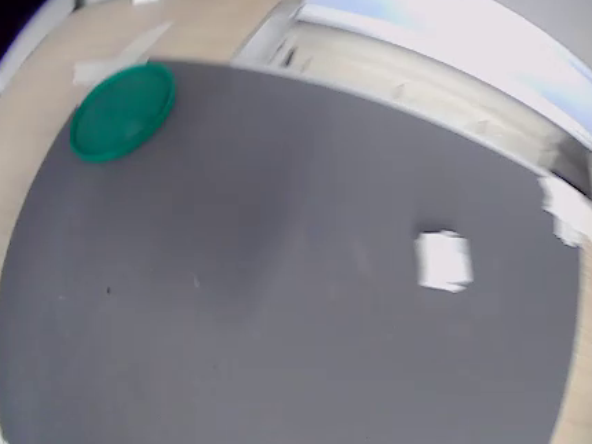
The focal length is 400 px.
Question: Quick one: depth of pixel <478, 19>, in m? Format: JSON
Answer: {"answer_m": 0.23}

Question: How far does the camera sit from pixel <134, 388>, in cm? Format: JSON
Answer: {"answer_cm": 16}

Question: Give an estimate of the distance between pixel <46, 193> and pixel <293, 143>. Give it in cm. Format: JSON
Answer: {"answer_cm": 18}

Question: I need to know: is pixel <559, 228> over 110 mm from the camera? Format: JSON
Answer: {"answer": true}

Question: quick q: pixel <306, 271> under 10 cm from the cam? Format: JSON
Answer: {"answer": false}

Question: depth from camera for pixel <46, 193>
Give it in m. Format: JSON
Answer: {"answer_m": 0.20}

